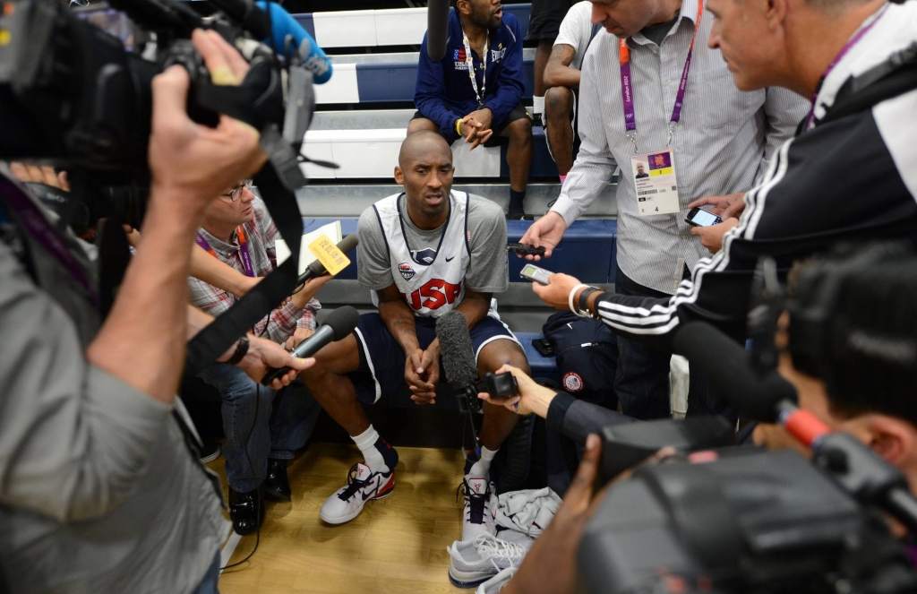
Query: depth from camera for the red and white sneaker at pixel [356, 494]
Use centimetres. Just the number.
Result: 188.5
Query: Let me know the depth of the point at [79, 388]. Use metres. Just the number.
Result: 0.709
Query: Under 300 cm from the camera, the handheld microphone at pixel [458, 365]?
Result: Yes.
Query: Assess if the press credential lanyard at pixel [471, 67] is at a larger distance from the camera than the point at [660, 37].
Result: Yes.
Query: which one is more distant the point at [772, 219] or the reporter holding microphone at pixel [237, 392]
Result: reporter holding microphone at pixel [237, 392]
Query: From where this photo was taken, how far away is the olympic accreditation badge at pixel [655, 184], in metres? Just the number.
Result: 1.590
